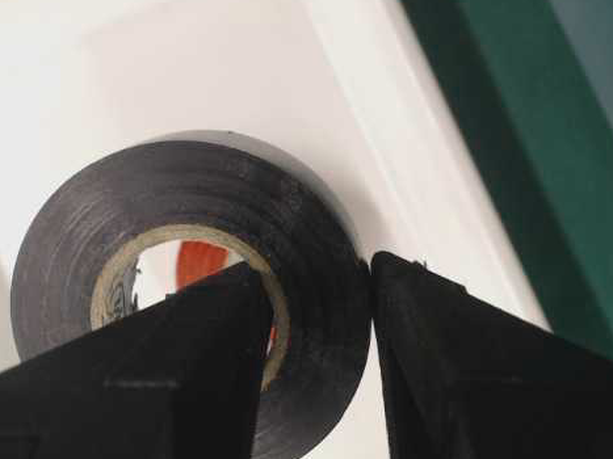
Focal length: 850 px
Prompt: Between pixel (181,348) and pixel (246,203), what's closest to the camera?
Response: pixel (181,348)

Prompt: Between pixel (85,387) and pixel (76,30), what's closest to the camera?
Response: pixel (85,387)

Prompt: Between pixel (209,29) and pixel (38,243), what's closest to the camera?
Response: pixel (38,243)

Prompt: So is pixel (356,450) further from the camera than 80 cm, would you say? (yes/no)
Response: no

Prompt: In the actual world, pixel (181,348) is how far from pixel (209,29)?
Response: 26.2 cm

